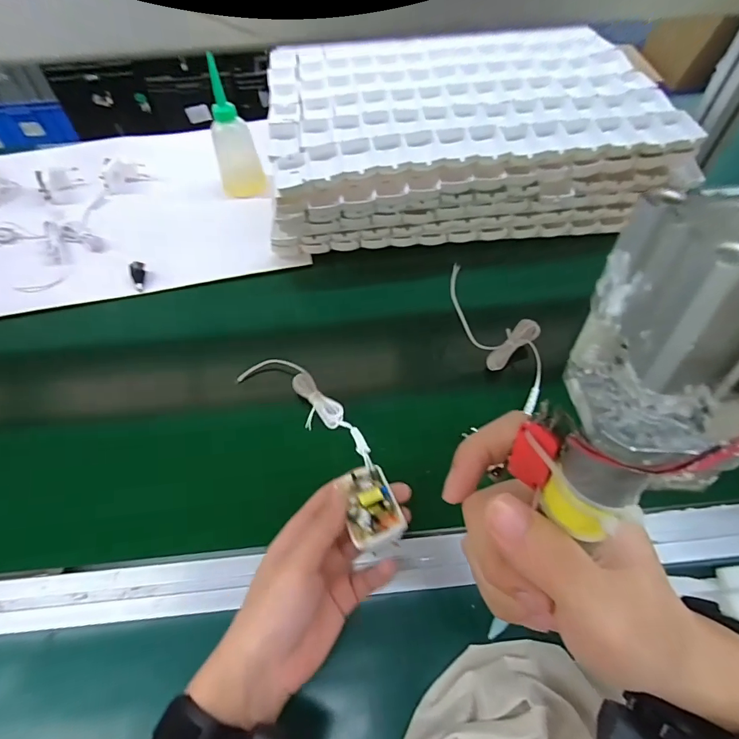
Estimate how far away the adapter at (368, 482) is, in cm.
39.0
